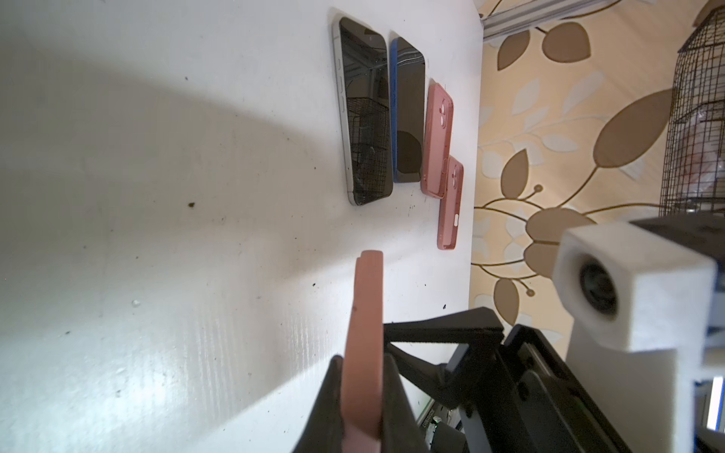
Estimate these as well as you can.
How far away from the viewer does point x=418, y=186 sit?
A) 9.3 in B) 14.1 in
B)
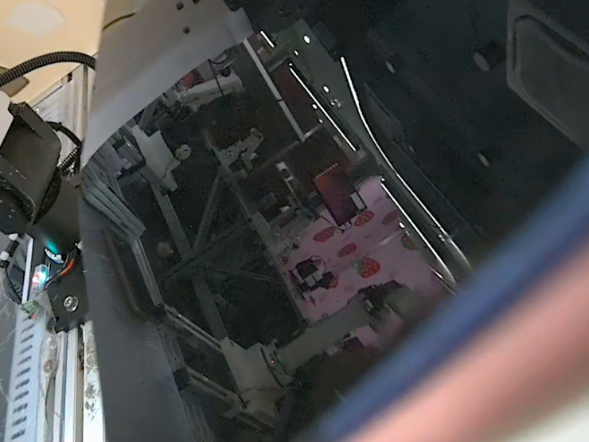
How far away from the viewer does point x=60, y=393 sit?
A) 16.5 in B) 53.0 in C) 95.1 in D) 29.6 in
A)
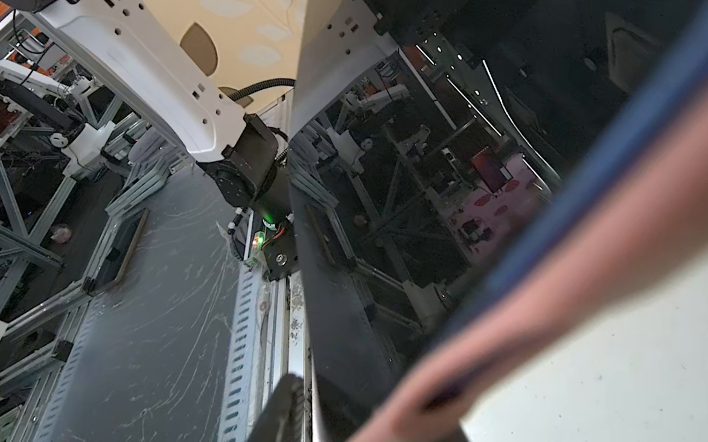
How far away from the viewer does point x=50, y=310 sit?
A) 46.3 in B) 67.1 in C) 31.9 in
C)
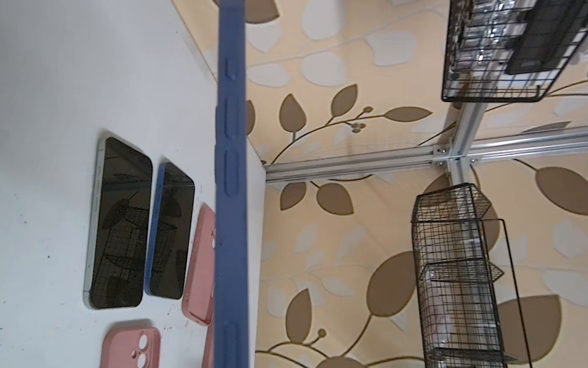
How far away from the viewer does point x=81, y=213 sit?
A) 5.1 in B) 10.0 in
B)
